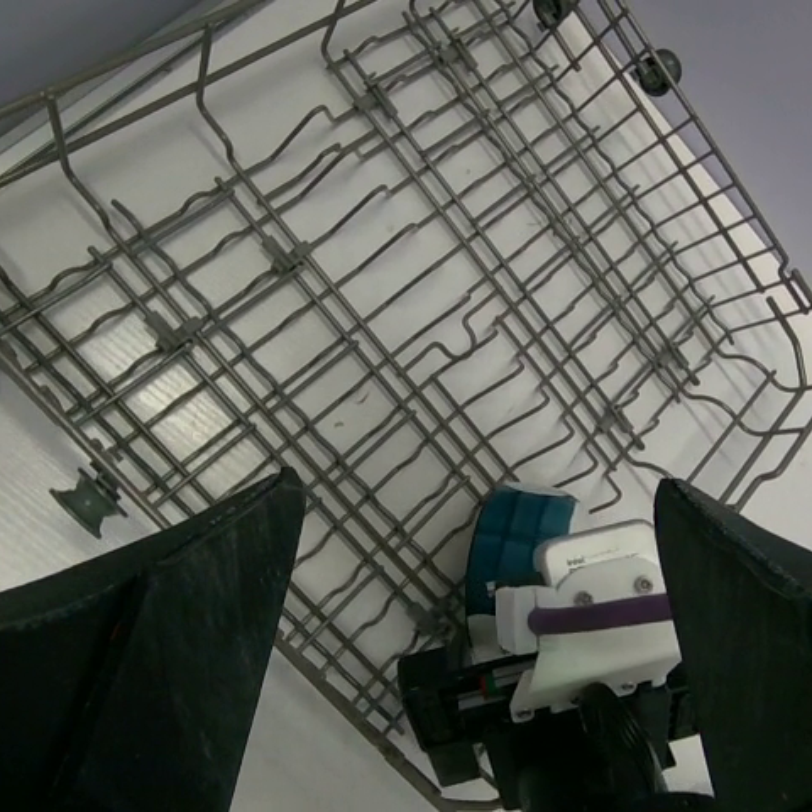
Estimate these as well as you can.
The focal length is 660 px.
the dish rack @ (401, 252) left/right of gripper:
Left
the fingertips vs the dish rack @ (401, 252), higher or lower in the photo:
Lower
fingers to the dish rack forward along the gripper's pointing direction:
29.2 cm
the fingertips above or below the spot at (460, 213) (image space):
Below
